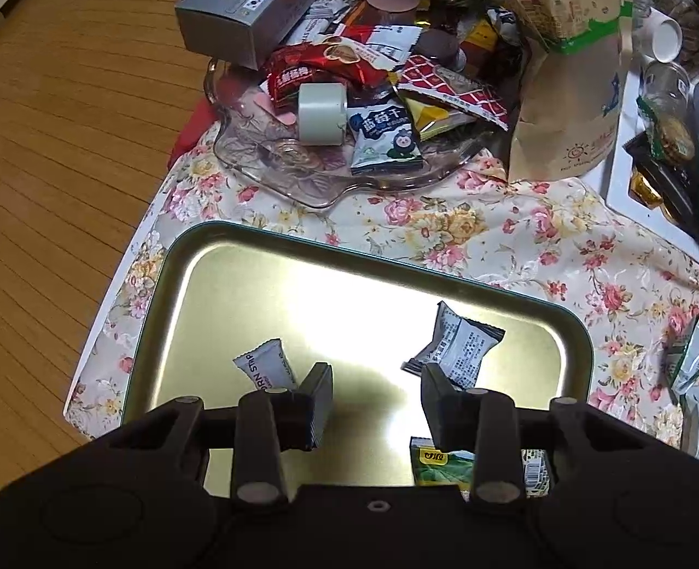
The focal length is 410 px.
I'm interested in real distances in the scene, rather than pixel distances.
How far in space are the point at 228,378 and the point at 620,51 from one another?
15.00 inches

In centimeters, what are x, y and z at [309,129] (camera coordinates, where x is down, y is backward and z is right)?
(-10.6, -26.7, -2.9)

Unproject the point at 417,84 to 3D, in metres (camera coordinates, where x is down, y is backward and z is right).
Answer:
(-0.144, -0.265, 0.047)

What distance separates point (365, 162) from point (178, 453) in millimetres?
248

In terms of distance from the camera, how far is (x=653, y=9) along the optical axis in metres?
0.245

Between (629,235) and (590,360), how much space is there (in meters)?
0.108

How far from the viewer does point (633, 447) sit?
0.065m

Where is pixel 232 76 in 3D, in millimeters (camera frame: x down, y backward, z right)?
(-180, -314, -105)

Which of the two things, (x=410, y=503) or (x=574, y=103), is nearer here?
(x=410, y=503)

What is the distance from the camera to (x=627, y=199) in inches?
11.12

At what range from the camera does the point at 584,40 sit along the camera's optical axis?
0.194 m

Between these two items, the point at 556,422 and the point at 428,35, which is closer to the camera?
the point at 556,422

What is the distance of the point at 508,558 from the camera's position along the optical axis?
0.149 feet

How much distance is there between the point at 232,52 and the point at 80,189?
56.7 cm

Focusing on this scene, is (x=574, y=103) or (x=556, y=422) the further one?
(x=574, y=103)

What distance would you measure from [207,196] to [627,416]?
1.218 feet

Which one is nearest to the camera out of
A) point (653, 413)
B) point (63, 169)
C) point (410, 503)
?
point (410, 503)

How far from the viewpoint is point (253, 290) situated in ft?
0.931

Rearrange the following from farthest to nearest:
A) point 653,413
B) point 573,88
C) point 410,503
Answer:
point 653,413, point 573,88, point 410,503

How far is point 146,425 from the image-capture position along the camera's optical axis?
8.0cm

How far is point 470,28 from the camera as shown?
0.323 m

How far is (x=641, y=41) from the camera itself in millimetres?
261

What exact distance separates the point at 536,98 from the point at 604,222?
0.377 feet
